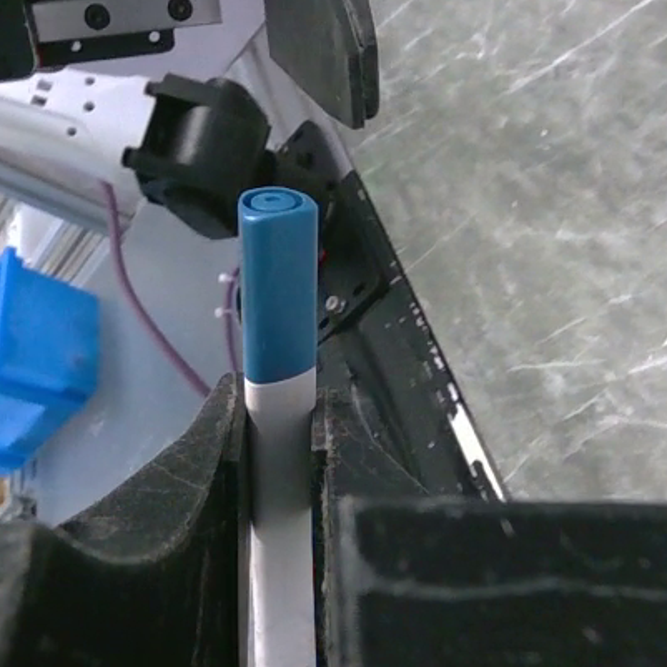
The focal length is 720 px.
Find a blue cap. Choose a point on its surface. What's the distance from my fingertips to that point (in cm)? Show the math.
Where the fingertips would meet: at (294, 395), depth ≈ 14.9 cm
Blue cap: at (276, 212), depth ≈ 10.7 cm
Forward = object depth - fingertip depth = 10.7 - 14.9 = -4.2 cm
Right of the fingertips ≈ -0.1 cm
Down from the fingertips ≈ -3.2 cm
Total distance = √(forward² + right² + down²) = √((-4.2)² + (-0.1)² + (-3.2)²) = 5.3 cm
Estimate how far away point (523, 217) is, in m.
0.41
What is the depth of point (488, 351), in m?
0.39
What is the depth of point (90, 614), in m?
0.05
